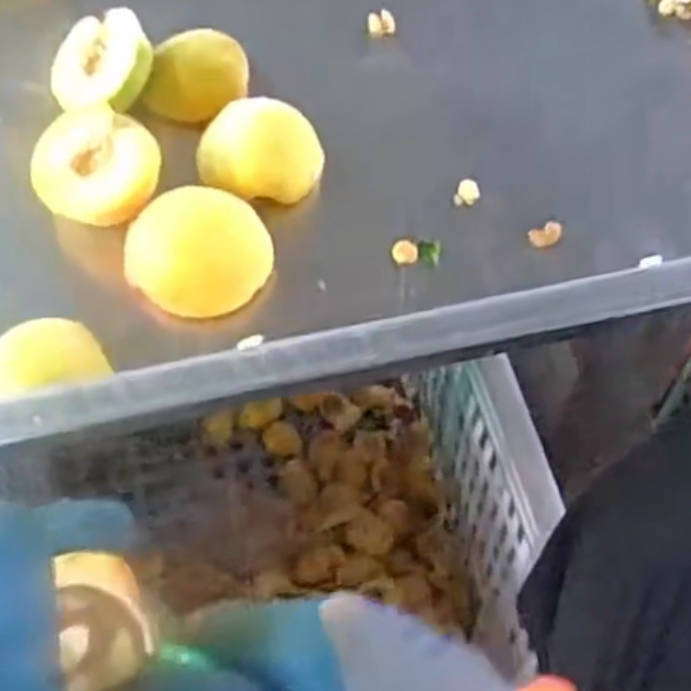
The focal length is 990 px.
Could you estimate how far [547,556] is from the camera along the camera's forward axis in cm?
49.1

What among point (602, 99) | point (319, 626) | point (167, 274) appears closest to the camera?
point (319, 626)

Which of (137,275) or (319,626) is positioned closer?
(319,626)

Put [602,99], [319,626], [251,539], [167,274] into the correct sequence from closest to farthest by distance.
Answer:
[319,626] → [167,274] → [602,99] → [251,539]

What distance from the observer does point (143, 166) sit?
1.572 ft

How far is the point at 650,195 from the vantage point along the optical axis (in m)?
0.511

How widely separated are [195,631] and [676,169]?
14.11 inches

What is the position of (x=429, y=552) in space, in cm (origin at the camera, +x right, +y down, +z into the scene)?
(7.0, 17.2, 80.9)

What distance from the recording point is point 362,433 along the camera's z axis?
34.49 inches

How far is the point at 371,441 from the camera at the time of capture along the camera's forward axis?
0.871 metres

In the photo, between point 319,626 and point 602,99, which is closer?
point 319,626

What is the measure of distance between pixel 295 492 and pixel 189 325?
410 mm

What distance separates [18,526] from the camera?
0.903 ft

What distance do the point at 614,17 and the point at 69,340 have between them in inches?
13.80

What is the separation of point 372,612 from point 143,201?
0.833ft

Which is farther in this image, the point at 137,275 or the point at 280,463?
the point at 280,463

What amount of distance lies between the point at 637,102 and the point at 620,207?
7.2cm

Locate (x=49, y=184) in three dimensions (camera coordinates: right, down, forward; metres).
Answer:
(-0.137, -0.073, 0.481)

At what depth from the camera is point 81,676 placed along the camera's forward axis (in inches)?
11.28

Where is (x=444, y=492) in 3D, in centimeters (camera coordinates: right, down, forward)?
(8.5, 12.7, 83.6)

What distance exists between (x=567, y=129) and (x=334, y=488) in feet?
1.371

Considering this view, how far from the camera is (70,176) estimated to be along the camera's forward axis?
1.573 ft

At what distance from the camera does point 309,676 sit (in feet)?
0.890
